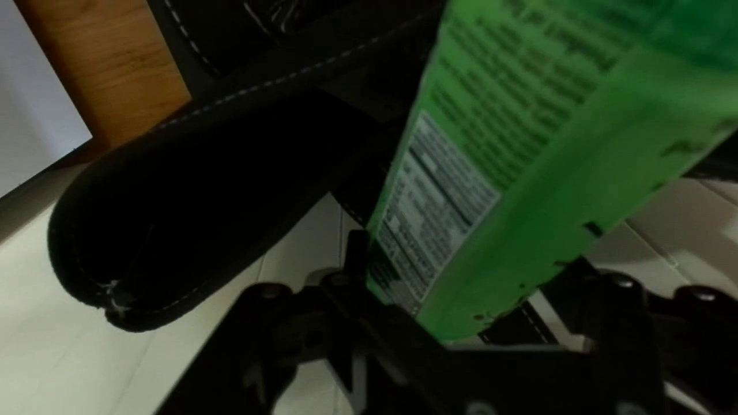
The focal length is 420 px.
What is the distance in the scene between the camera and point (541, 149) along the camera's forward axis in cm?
8.4

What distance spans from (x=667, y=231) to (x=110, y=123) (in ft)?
3.280

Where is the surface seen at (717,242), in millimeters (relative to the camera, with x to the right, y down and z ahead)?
(265, 25, 324)

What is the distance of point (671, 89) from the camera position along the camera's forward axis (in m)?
0.068

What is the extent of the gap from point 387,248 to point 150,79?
2.956 feet

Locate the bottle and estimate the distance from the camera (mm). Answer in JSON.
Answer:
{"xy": [489, 173], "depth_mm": 97}

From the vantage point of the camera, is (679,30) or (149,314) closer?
(679,30)

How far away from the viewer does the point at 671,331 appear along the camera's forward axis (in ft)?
0.371

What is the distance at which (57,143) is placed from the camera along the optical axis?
30.52 inches

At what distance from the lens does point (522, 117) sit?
8.4cm

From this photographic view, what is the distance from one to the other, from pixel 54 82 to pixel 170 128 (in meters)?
0.876

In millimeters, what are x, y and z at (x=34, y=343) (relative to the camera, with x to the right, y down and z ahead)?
(-321, 127, 403)

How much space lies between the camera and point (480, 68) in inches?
3.44

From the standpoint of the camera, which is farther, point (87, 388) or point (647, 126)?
point (87, 388)

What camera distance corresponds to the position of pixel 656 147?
0.077 meters

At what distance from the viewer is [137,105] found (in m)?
0.892

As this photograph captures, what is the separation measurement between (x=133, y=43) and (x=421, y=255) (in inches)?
36.15

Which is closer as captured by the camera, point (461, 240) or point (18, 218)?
point (461, 240)
